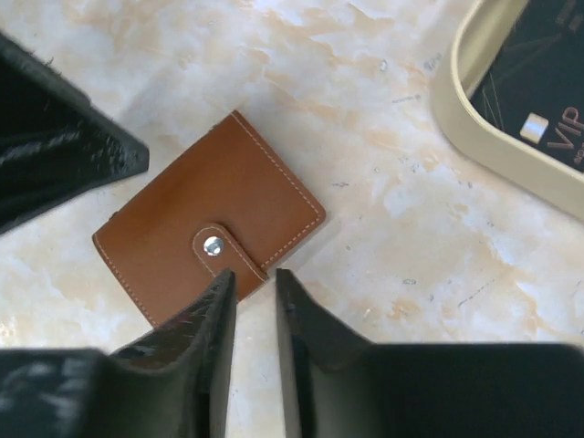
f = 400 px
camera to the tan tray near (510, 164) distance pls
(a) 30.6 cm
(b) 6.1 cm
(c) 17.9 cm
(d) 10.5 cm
c

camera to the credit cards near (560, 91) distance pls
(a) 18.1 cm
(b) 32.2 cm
a

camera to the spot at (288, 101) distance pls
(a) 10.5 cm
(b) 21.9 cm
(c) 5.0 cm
b

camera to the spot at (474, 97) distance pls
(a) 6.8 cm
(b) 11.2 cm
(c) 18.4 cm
c

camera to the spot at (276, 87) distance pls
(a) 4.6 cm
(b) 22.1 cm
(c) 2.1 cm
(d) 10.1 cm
b

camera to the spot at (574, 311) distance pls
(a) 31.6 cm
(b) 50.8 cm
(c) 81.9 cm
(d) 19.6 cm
d

